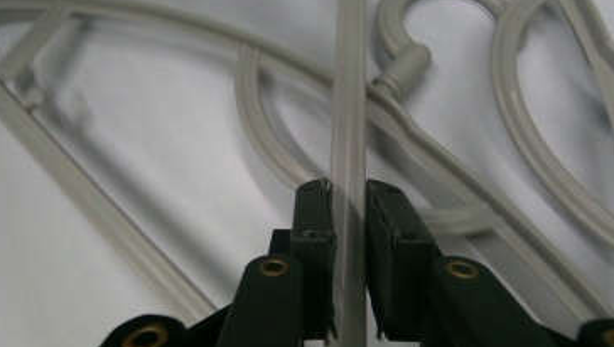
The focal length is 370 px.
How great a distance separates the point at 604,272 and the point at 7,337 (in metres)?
0.22

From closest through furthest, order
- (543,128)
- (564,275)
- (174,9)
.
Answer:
(564,275) → (543,128) → (174,9)

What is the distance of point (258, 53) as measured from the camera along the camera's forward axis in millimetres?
160

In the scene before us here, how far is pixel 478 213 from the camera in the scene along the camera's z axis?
0.424 ft

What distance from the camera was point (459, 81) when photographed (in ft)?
0.51

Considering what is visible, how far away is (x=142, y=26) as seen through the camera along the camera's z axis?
190 mm

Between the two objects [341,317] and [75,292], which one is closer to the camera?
[341,317]

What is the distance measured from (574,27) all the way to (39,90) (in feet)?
0.79

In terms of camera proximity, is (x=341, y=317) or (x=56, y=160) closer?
(x=341, y=317)

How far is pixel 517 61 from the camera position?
155 mm

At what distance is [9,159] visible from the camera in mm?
171

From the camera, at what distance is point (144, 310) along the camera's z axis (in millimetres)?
138

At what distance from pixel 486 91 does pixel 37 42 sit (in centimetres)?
20.7

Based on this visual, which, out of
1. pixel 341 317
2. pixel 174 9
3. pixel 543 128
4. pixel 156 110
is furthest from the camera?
pixel 174 9

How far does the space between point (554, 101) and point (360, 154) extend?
0.10 m

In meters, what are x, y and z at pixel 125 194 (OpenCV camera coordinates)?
(-0.077, 0.009, 0.155)

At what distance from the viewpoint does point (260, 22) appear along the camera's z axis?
0.595ft

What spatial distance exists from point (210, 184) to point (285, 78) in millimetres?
57

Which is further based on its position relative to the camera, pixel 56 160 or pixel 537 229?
pixel 56 160

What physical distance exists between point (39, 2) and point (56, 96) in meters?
0.05

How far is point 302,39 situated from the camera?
174 millimetres

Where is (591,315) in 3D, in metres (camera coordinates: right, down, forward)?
(0.082, 0.041, 0.103)

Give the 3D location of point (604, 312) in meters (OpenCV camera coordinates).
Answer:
(0.086, 0.040, 0.104)
